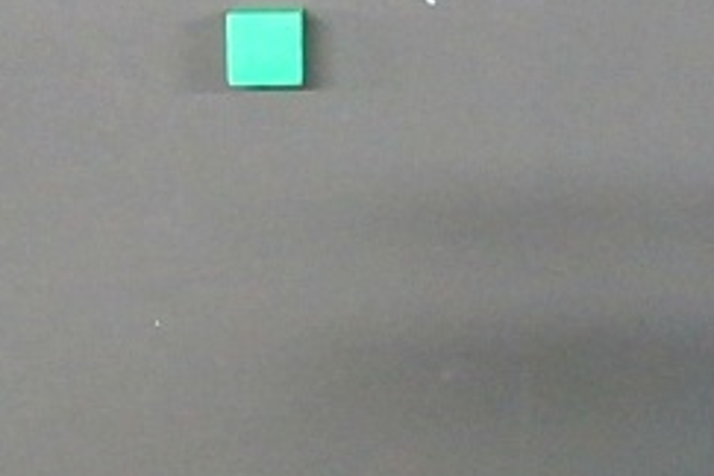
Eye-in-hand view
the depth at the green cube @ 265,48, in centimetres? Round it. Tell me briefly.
The distance between the lens and the green cube @ 265,48 is 55 cm.

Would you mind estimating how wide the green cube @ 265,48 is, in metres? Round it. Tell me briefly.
The width of the green cube @ 265,48 is 0.04 m.

